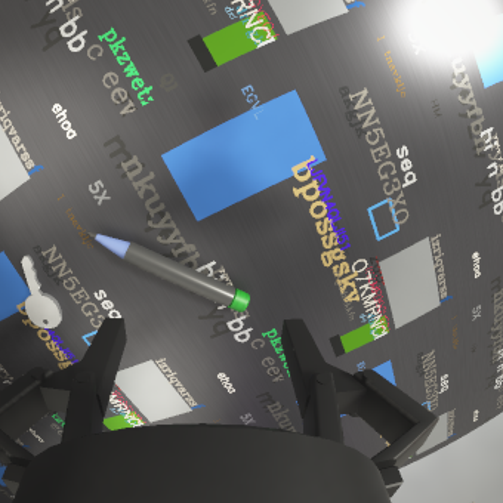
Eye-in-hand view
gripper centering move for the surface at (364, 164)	Right 8.4 centimeters / up 5.3 centimeters
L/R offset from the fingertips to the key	Left 10.2 centimeters
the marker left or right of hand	Left
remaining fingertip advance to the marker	5.6 centimeters
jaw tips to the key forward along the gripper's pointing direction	6.5 centimeters
